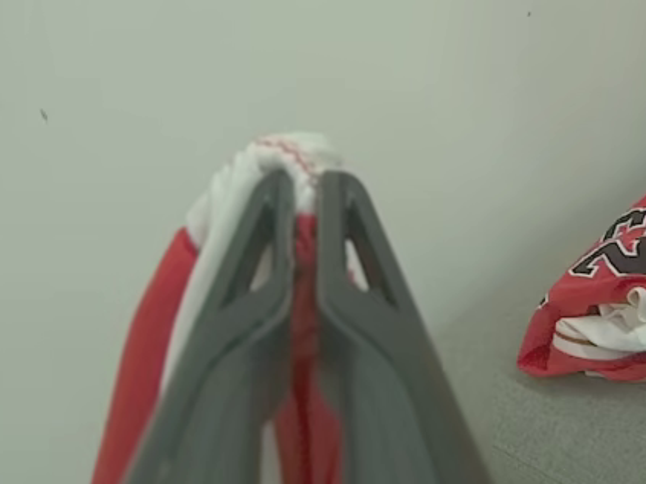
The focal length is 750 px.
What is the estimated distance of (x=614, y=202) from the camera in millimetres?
1018

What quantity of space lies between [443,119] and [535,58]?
16.0 centimetres

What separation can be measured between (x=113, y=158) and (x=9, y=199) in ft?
0.278

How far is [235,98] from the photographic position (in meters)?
0.626

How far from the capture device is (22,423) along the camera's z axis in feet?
1.887

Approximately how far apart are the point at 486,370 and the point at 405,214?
0.232 meters

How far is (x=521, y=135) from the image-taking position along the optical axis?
87.0 centimetres

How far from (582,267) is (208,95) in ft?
1.075

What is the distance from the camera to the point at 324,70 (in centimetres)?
67.5

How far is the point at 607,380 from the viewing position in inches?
21.37

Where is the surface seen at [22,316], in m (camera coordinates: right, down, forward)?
(-0.226, 0.056, 0.556)

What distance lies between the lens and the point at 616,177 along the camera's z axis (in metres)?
1.009

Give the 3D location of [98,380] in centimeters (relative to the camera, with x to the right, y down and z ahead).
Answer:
(-18.1, 11.3, 60.7)

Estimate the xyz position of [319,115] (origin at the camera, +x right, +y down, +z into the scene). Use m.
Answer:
(0.000, -0.120, 0.683)

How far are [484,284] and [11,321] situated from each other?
21.31 inches

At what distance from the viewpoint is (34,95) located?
52.1 centimetres

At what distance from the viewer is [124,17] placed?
0.546m
